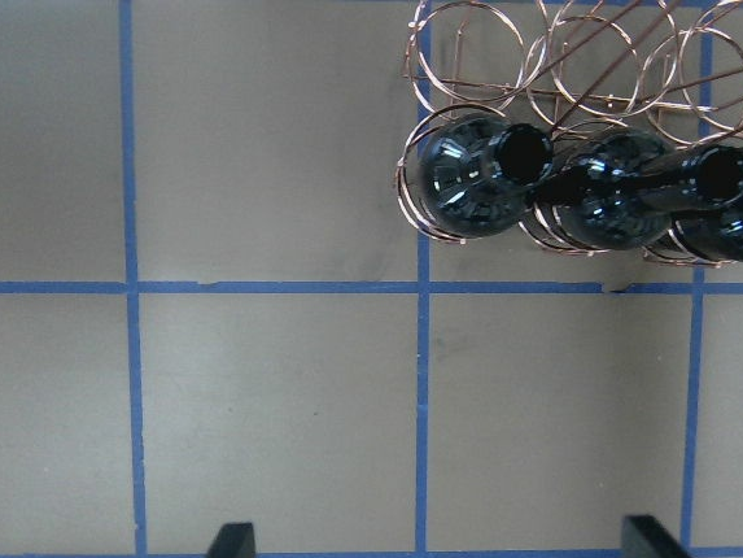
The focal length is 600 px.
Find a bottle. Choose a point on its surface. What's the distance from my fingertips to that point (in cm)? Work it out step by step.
Where the fingertips would meet: pixel (433, 528), depth ≈ 16.0 cm
Bottle: pixel (499, 162), depth ≈ 25.3 cm
Ahead = object depth - fingertip depth = 25.3 - 16.0 = 9.3 cm
Right of the fingertips ≈ 3.5 cm
Down from the fingertips ≈ -12.0 cm
Distance = √(ahead² + right² + down²) = √(9.3² + 3.5² + (-12.0)²) = 15.6 cm
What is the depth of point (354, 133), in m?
0.498
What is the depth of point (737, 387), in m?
0.529
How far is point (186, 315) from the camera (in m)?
0.507
